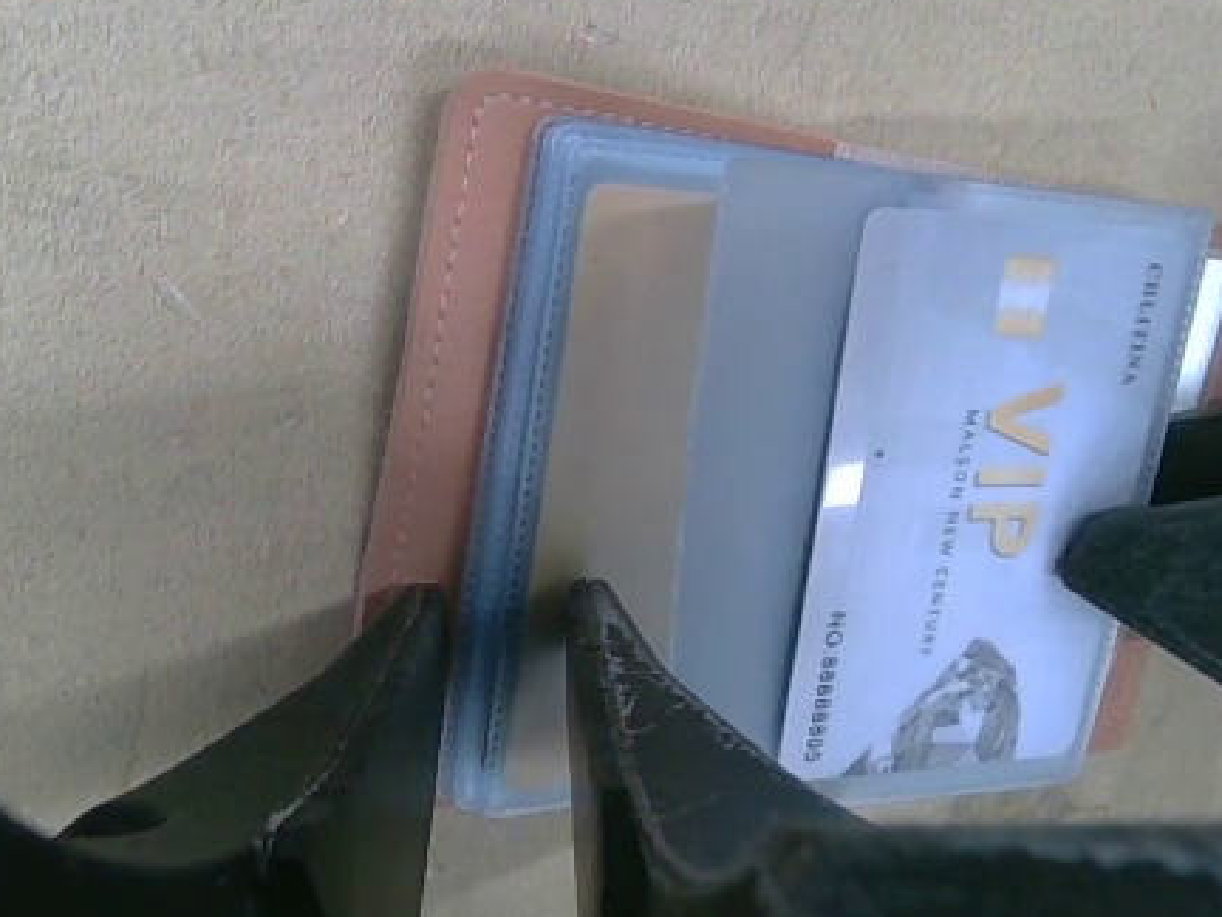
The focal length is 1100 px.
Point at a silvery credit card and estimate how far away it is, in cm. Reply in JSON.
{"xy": [1014, 341], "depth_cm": 16.1}
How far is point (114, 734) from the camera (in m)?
0.142
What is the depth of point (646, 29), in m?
0.142
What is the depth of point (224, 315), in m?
0.131
